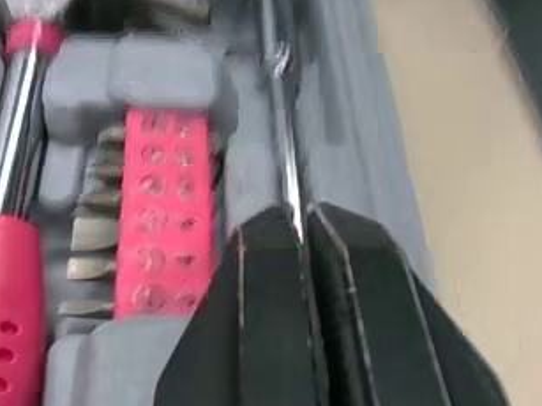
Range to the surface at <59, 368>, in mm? 104 mm.
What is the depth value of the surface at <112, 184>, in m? 0.131 m.
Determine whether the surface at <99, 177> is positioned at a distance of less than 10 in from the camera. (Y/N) Y.
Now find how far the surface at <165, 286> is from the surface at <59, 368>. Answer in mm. 20 mm.
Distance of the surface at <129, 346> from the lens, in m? 0.100 m.
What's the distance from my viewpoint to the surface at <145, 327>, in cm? 10.2 cm.
